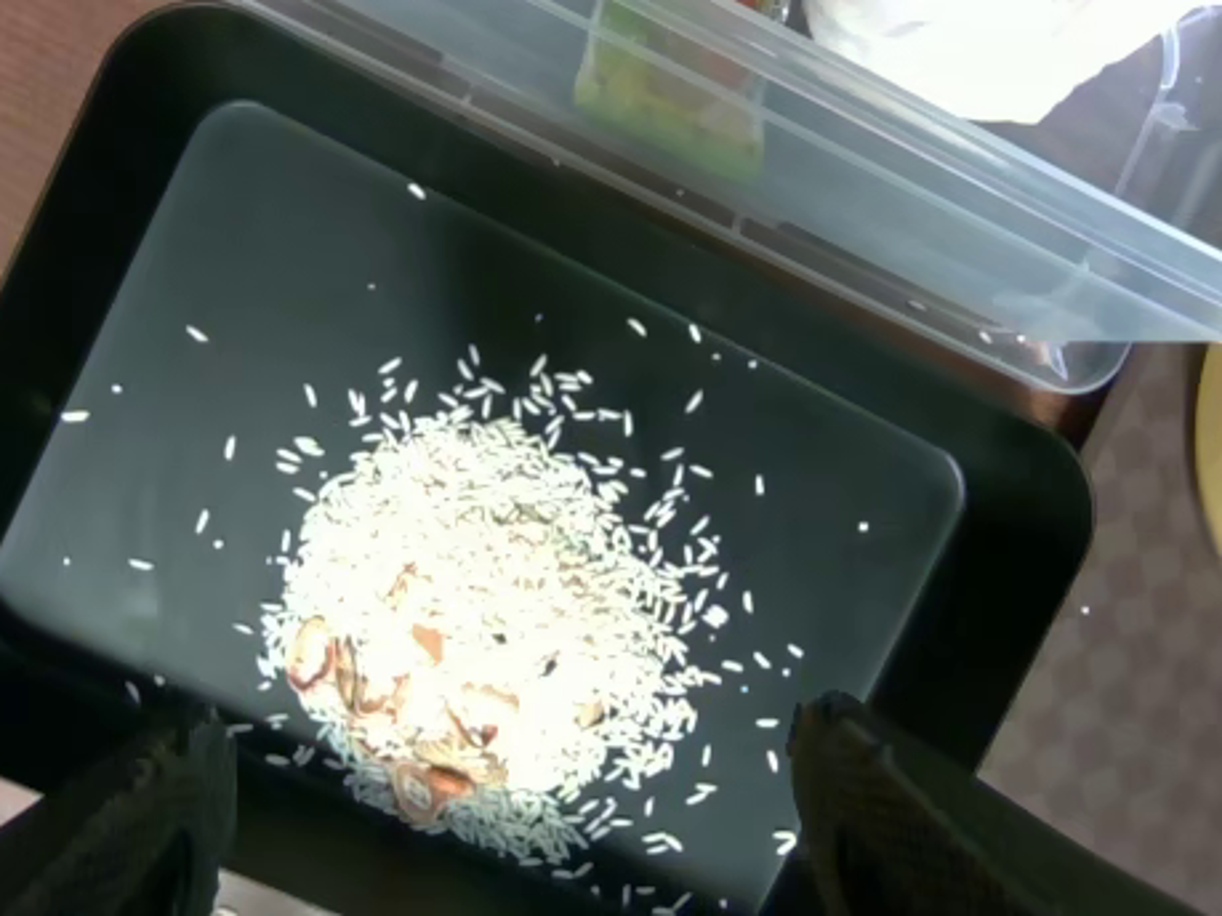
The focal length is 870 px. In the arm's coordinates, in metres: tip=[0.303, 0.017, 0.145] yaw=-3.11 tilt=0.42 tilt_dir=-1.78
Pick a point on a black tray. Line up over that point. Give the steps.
Black tray: at (294, 145)
Spot straight below the gripper: (443, 535)
Gap right in the image ≈ -0.042 m
Gap up in the image ≈ 0.106 m
Image right, in the arm's axes = (cos(yaw), sin(yaw)) = (cos(-3.11), sin(-3.11)) = (-1.000, -0.032)
Image up, in the arm's axes = (-sin(yaw), cos(yaw)) = (0.032, -1.000)
Move = gap right × image right + gap up × image up = -0.042 × (-1.000, -0.032) + 0.106 × (0.032, -1.000) = (0.045, -0.105) m
Goal = tip + move = (0.303, 0.017) + (0.045, -0.105) = (0.348, -0.088) m
Distance to move = √(0.045² + (-0.105)²) = 0.114 m
Lined up already (within 0.02 m)? 0.114 ≥ 0.02, so no
